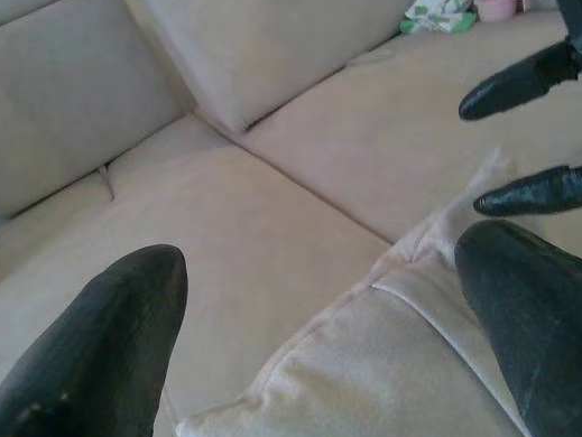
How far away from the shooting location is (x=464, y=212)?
28.7 centimetres

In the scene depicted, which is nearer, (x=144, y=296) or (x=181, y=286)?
(x=144, y=296)

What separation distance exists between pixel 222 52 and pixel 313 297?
568mm

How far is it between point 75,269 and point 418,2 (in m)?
0.832

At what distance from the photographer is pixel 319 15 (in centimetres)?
88.8

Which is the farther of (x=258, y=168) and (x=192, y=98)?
(x=192, y=98)

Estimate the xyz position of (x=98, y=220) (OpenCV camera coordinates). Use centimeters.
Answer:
(-36.6, 0.4, 84.3)

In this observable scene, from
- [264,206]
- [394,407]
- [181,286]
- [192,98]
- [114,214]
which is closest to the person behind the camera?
[181,286]

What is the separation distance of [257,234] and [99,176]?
61.7cm

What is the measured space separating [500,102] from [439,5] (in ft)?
2.383

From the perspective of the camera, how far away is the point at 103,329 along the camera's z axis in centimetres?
6.6

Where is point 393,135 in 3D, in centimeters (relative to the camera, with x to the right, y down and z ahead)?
(15.4, -12.6, 68.3)

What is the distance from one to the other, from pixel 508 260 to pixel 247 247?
0.526 metres

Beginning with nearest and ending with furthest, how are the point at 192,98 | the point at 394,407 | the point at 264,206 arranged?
1. the point at 394,407
2. the point at 264,206
3. the point at 192,98

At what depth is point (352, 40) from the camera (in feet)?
3.005

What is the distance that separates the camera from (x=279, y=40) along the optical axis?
876mm

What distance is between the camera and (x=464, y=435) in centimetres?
24.9

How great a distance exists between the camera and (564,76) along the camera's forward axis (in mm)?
259

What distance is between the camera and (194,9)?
0.834m

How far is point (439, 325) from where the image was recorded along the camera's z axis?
255 mm

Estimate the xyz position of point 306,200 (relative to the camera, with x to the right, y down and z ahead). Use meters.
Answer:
(0.023, -0.027, 0.665)

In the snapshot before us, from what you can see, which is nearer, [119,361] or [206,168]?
[119,361]

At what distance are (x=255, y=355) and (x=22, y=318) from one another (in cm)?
42.6
